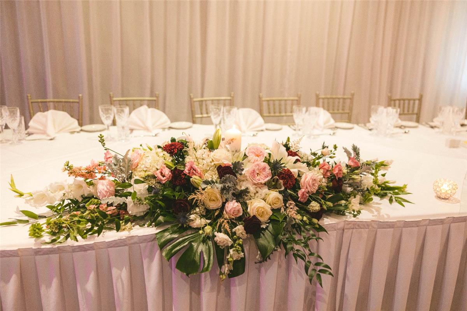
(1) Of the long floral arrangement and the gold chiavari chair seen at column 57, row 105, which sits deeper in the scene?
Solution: The gold chiavari chair
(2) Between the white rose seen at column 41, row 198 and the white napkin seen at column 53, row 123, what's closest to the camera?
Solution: The white rose
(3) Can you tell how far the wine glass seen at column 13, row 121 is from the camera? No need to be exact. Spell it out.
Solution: Two hundred sixty-four centimetres
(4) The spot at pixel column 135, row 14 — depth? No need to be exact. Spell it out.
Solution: Four hundred thirty-eight centimetres
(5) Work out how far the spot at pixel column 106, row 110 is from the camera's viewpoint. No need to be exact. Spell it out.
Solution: Two hundred seventy-five centimetres
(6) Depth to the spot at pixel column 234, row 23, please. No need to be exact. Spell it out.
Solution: Four hundred sixty-seven centimetres
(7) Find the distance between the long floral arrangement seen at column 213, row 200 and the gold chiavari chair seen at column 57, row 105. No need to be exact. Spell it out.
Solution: Two hundred twenty-six centimetres
